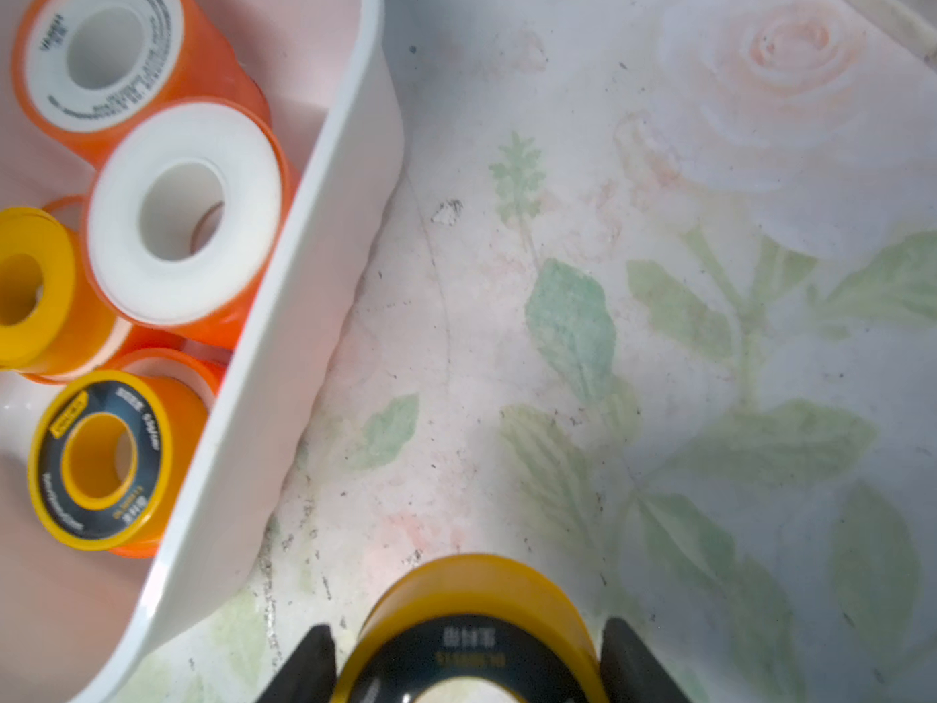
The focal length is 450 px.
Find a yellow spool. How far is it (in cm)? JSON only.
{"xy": [466, 595], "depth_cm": 7.4}
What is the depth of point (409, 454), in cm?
17.6
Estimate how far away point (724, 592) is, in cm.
15.2
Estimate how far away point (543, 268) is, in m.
0.177
